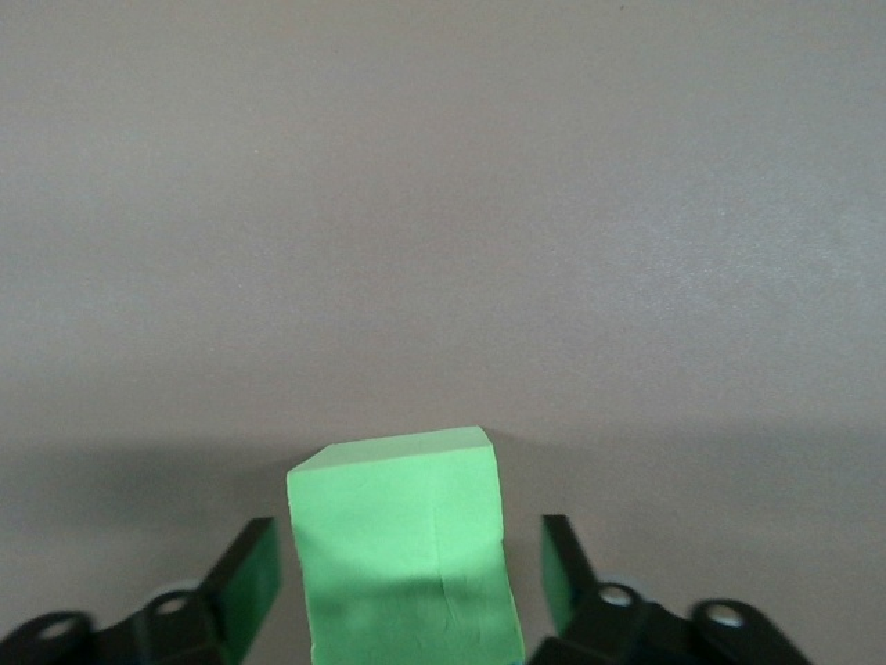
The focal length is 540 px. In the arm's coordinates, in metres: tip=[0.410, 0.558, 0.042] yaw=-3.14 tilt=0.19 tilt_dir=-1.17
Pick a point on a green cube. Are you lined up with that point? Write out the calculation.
Green cube: at (402, 549)
Where the gripper would land: (411, 529)
Gap right in the picture ≈ 0.000 m
Gap up in the picture ≈ 0.000 m
Picture right, in the arm's axes = (cos(yaw), sin(yaw)) = (cos(-3.14), sin(-3.14)) = (-1.000, -0.002)
Picture up, in the arm's axes = (-sin(yaw), cos(yaw)) = (0.002, -1.000)
Move = gap right · picture right + gap up · picture up = 0.000 · (-1.000, -0.002) + 0.000 · (0.002, -1.000) = (0.000, 0.000) m
Target = tip + move = (0.410, 0.558) + (0.000, 0.000) = (0.410, 0.558) m
Distance to move = √(0.000² + 0.000²) = 0.000 m
Lined up (within 0.02 m)? 0.000 < 0.02, so yes
